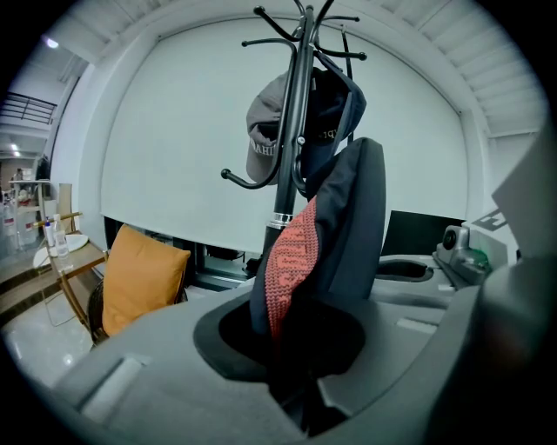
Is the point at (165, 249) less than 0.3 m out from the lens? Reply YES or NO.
NO

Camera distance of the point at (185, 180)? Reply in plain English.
The distance from the camera to the point at (185, 180) is 0.543 m.

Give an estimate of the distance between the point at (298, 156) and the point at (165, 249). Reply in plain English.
The estimated distance from the point at (165, 249) to the point at (298, 156) is 0.530 m.

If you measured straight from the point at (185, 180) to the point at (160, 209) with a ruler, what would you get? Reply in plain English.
The estimated distance from the point at (160, 209) to the point at (185, 180) is 0.224 m.

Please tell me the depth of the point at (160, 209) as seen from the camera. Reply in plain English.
Measured from the camera, the point at (160, 209) is 0.557 m away.

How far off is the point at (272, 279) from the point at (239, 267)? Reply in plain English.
The straight-line distance between the point at (239, 267) and the point at (272, 279) is 1.076 m.

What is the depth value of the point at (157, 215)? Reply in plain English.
From the lens, the point at (157, 215) is about 0.560 m away.

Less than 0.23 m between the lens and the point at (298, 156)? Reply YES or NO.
YES

